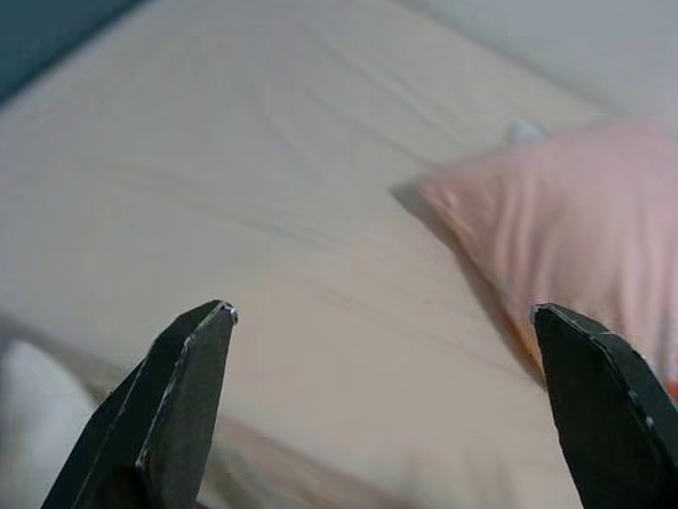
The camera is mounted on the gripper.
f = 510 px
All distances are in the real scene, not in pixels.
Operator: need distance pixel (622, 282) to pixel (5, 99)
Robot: I'd say 68.8 cm.
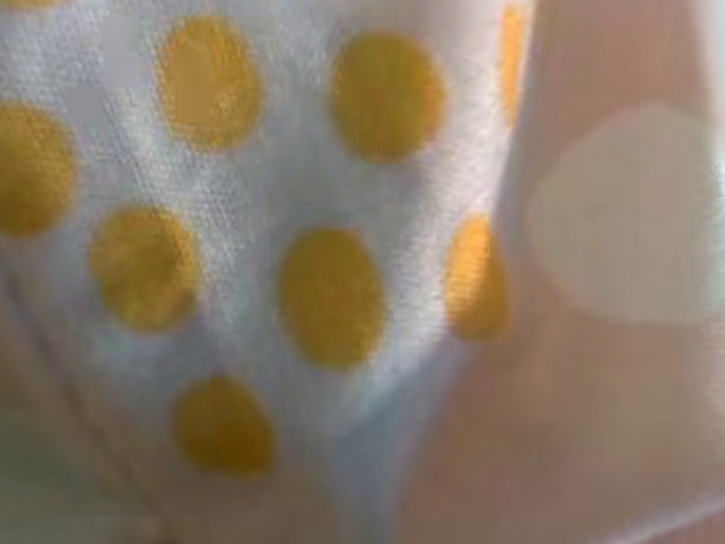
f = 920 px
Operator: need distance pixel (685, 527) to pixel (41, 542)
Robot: I'd say 6.7 cm.
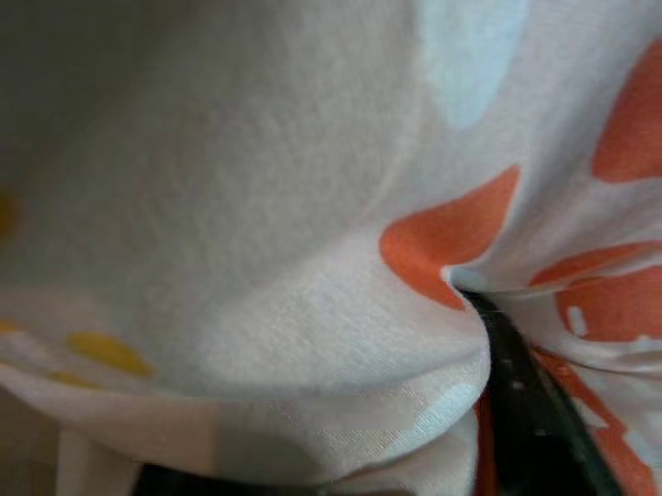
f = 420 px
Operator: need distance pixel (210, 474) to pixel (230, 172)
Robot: I'd say 4.3 cm.
